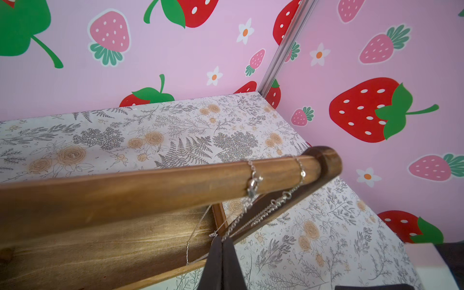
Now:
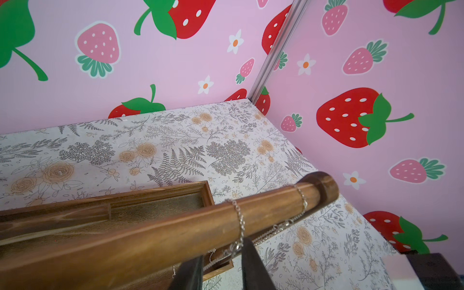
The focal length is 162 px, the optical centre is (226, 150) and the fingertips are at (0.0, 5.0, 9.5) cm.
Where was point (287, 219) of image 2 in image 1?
[284, 190]
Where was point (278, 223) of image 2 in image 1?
[274, 194]
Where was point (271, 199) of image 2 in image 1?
[265, 164]
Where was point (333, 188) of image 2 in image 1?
[335, 161]
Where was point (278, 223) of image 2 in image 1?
[275, 195]
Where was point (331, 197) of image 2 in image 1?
[332, 170]
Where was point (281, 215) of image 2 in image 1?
[275, 181]
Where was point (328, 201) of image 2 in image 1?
[330, 176]
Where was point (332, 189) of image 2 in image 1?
[334, 162]
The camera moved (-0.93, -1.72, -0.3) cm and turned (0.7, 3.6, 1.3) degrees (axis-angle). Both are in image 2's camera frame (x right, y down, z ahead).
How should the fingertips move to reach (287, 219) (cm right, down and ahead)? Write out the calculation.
In image 1: (284, 190)
Lens distortion: small
With the camera's turn undone = (284, 190) rotated by (-0.7, -3.6, -1.3) degrees = (274, 190)
Parallax in y = 190 - 219 = -29 px
Pixels from centre = 190 - 150 = 40 px
Depth = (focal length · move down - pixels from centre · move ahead) / parallax = (162 · (-1.72) - 40 · (-0.3)) / (-29) = (-278.64 - (-12)) / (-29) = -266.64 / (-29) = 9.2 cm
Right of the camera ≈ 3.5 cm
Down from the camera ≈ 3.7 cm
Offset = (right, down, depth) - fingertips = (3.5, 3.7, 9.2) - (0.0, 5.0, 9.5) = (3.5, -1.3, -0.3) cm
Would the fingertips close on that exact spot? maybe
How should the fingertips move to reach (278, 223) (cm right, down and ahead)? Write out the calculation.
In image 1: (274, 194)
Lens distortion: small, but non-square pixels can throw off triangulation
Depth by eye ≈ 9.1 cm
Right of the camera ≈ 2.9 cm
Down from the camera ≈ 3.8 cm
Offset = (right, down, depth) - fingertips = (2.9, 3.8, 9.1) - (0.0, 5.0, 9.5) = (2.9, -1.2, -0.4) cm
Would the fingertips close on that exact spot? maybe
